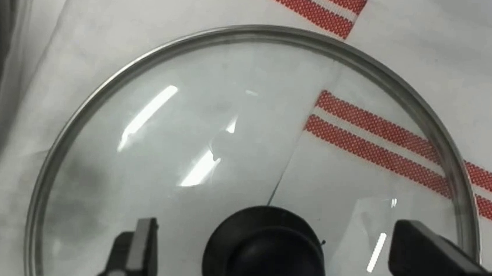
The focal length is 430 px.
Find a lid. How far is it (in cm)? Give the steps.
Pixel: (197, 146)
Edges: (61, 132), (477, 228)
Size in the image = sqrt((477 - 61)^2 + (228 - 132)^2) = 427 px
True size ≈ 24.3 cm
Distance from the camera = focal length * true size / size in the image = 430 * 24.3 / 427 = 24.5 cm
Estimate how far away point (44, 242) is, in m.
0.247
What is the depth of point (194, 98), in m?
0.245
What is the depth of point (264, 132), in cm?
24.7
